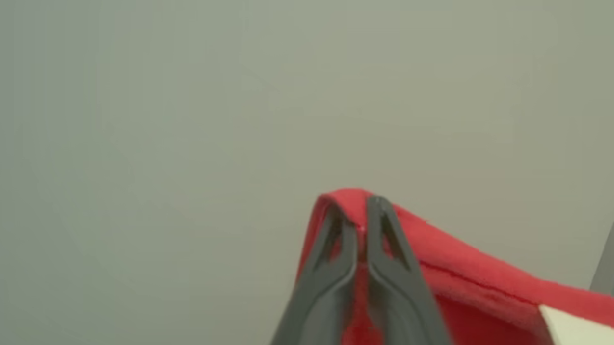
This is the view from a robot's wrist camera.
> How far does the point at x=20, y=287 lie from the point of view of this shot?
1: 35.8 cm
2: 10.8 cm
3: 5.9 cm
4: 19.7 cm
1
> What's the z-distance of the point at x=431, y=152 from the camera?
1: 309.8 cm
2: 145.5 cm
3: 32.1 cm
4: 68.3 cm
3
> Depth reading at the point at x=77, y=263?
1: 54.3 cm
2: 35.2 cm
2
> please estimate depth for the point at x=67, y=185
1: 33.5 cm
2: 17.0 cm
1
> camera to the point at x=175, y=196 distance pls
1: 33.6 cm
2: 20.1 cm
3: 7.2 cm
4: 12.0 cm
1
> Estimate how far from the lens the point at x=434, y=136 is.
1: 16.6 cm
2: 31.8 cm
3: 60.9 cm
2
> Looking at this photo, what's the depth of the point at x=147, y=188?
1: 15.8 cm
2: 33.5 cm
2
